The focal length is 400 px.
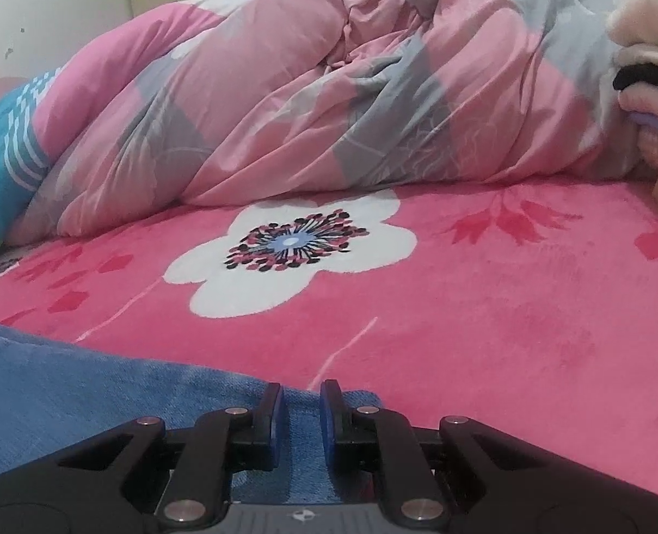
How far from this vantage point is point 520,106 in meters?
0.39

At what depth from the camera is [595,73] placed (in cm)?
35.9

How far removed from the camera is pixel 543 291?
0.23 m

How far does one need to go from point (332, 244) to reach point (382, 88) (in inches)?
7.64

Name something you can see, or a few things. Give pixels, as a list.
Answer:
- jeans [35,374]

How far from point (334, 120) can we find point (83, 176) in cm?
39.7

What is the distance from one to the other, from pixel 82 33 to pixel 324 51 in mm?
1822

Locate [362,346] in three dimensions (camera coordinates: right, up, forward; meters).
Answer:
(0.018, -0.041, 0.210)

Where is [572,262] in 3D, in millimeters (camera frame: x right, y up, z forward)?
(175, 6, 256)

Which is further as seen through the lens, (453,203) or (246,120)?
(246,120)

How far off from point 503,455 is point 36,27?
83.67 inches

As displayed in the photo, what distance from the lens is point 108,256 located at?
18.21 inches

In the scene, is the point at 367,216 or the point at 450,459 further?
the point at 367,216

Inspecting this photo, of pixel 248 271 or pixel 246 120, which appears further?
pixel 246 120

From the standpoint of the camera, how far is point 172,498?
56mm

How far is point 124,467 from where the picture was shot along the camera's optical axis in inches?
2.44

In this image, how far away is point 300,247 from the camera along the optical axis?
0.36 metres

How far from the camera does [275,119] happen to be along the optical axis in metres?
0.45
